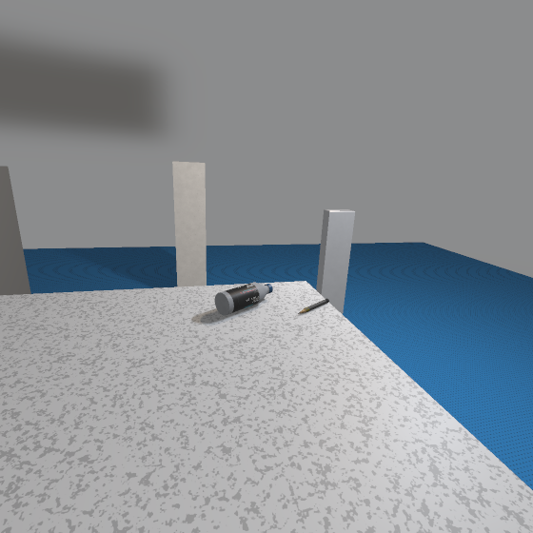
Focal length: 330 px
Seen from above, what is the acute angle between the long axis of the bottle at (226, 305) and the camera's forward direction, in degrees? 43
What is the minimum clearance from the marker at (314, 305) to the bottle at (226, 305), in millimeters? 115
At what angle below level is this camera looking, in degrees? 17
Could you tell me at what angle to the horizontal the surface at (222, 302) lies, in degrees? 89
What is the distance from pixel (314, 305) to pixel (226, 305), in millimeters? 262
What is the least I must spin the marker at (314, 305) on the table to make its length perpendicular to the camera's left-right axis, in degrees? 44
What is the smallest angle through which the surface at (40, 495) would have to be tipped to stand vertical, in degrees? 90
